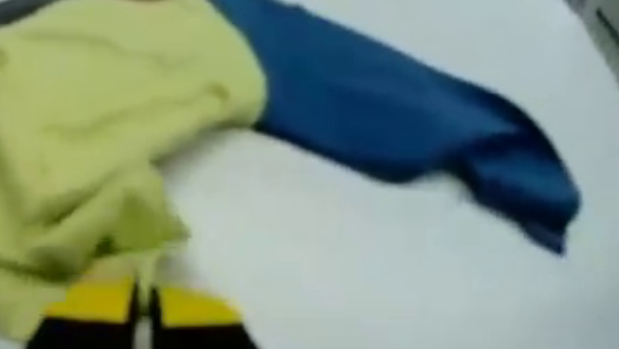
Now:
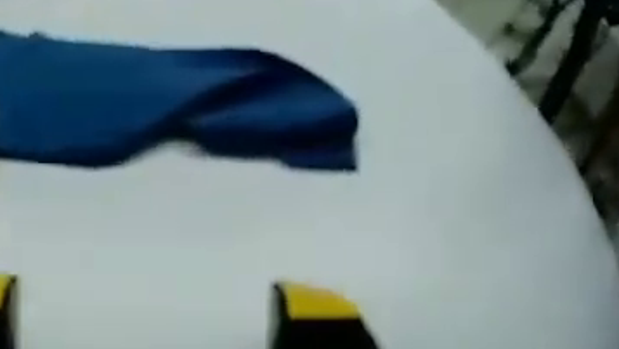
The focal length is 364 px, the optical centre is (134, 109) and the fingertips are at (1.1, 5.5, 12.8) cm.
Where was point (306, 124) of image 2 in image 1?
[548, 200]
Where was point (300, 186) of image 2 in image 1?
[540, 263]
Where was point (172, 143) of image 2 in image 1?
[446, 177]
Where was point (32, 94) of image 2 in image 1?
[303, 73]
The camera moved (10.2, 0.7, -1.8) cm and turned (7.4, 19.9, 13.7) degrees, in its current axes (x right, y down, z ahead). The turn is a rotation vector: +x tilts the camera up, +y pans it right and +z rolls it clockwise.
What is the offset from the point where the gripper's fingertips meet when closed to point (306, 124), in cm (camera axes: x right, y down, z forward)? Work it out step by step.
Match in image 1: (548, 200)
Lens distortion: too large to triangulate
Estimated depth ≈ 18.5 cm
Right of the camera ≈ 9.5 cm
Down from the camera ≈ 0.8 cm
Offset = (right, down, depth) - fingertips = (9.5, 0.8, 18.5) - (1.1, 5.5, 12.8) = (8.4, -4.7, 5.7) cm
Is that point where the fingertips would close? no
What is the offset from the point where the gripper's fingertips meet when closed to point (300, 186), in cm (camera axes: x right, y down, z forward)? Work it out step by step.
Match in image 1: (540, 263)
Lens distortion: too large to triangulate
Estimated depth ≈ 16.1 cm
Right of the camera ≈ 8.1 cm
Down from the camera ≈ 3.8 cm
Offset = (right, down, depth) - fingertips = (8.1, 3.8, 16.1) - (1.1, 5.5, 12.8) = (7.0, -1.7, 3.3) cm
Is that point where the fingertips would close? no
